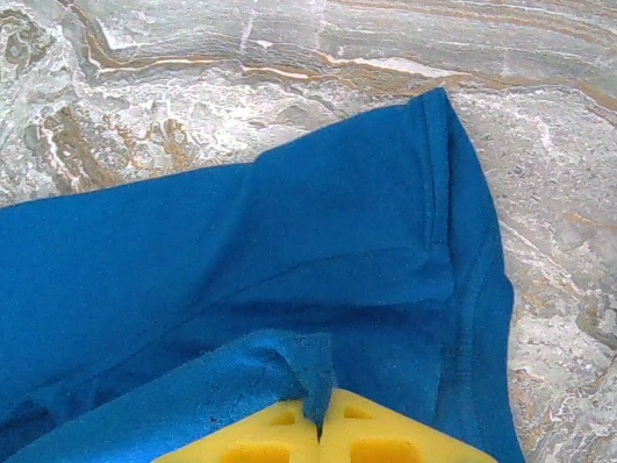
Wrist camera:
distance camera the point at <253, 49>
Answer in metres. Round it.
0.25

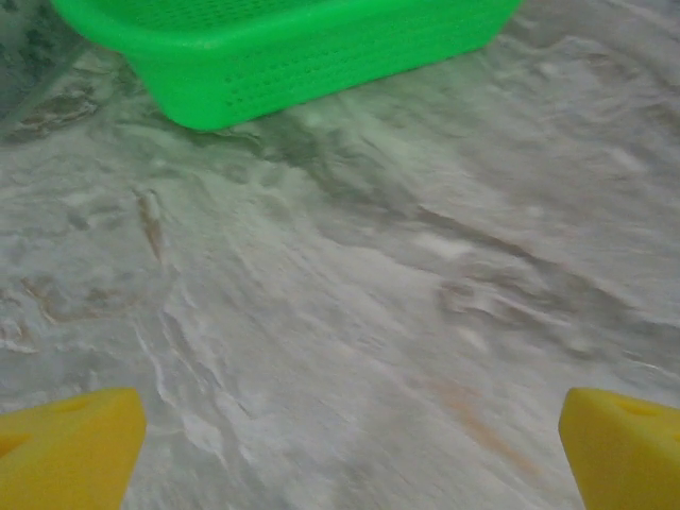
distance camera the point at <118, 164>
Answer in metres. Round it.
0.27

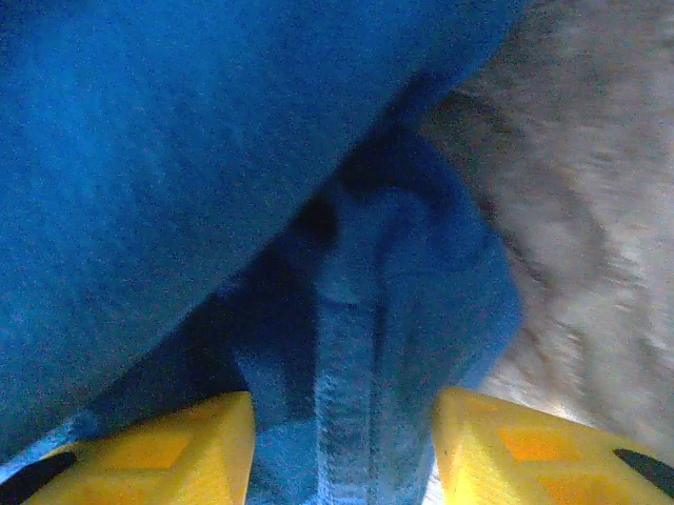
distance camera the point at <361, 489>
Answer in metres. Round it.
0.09

